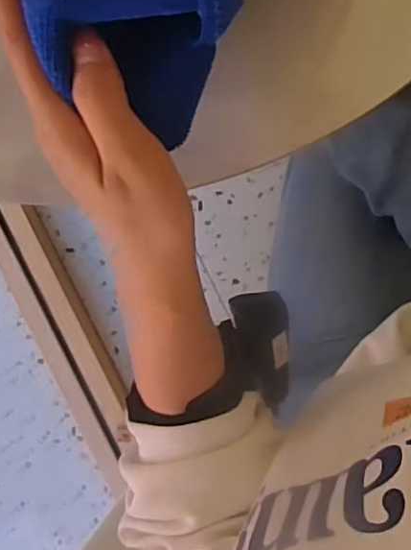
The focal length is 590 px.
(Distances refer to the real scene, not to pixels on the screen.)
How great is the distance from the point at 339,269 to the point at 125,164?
270mm

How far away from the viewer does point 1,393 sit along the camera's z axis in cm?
127.1

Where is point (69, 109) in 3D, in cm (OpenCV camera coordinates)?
(-5.2, -6.6, 24.3)

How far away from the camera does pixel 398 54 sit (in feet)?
1.03

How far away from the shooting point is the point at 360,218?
45.2 cm

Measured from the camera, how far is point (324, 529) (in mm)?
235

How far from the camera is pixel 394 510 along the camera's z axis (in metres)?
0.23

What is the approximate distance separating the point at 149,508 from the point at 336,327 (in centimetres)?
20.4

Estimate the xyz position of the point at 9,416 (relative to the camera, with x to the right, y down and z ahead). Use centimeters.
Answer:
(-38.1, 27.9, 127.7)

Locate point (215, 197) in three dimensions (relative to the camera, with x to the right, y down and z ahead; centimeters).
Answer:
(2.5, -14.4, 108.2)

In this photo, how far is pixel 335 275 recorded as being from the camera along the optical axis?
47.1 cm

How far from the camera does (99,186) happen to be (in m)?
0.25

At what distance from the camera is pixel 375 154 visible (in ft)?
1.44

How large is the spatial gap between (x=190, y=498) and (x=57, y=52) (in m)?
0.23

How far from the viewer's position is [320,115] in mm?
329
